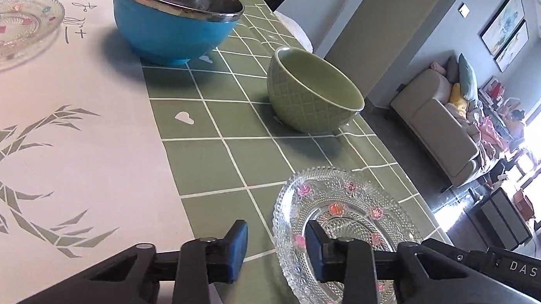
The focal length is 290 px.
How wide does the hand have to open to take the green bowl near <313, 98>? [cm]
I'd say 8.3 centimeters.

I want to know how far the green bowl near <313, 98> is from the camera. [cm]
The camera is 22.6 centimeters from the green bowl near <313, 98>.

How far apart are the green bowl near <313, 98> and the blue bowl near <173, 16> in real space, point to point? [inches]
5.0 inches

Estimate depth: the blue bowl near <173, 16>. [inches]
Somewhere near 7.5 inches.

